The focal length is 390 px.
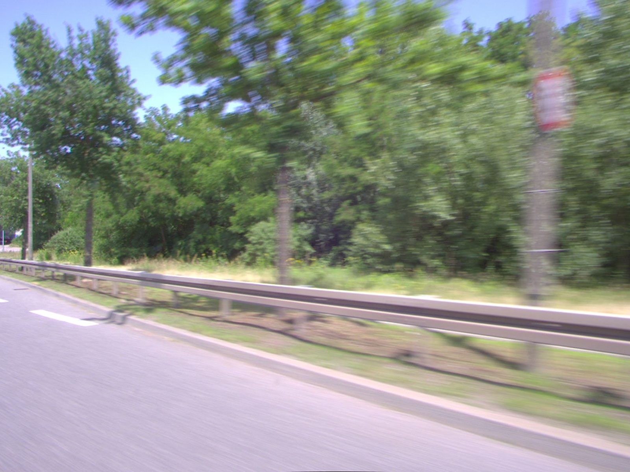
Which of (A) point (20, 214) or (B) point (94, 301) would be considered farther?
(A) point (20, 214)

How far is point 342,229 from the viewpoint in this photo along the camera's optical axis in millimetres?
18468

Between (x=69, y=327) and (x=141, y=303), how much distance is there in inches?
72.4

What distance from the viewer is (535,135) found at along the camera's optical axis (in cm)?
387

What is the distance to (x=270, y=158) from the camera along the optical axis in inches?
259

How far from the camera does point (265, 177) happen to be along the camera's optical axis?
7533 millimetres

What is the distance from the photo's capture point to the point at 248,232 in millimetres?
21832

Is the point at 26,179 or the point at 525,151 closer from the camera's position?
the point at 525,151

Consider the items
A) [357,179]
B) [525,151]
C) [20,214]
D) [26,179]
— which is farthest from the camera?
[20,214]

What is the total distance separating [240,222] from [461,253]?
1174cm

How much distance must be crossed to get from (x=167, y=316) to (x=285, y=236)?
2.80 m

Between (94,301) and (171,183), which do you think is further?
(171,183)

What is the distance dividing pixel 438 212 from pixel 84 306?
30.8 feet

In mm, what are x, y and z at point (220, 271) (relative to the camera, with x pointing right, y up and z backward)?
(-4004, -1480, -16668)

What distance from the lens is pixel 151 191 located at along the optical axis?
21318 mm

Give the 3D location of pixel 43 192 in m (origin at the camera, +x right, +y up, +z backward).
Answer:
(-16.79, 2.58, -24.91)

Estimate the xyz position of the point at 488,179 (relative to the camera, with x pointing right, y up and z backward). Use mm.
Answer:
(4397, 1376, -9597)

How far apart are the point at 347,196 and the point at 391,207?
3.26 m

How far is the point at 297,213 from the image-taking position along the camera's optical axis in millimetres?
20656

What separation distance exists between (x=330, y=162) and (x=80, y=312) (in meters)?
12.7

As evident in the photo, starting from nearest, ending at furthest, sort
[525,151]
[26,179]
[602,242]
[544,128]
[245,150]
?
1. [544,128]
2. [245,150]
3. [602,242]
4. [525,151]
5. [26,179]

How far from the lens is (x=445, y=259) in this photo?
11.6 metres

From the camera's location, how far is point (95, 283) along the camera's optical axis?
1291cm
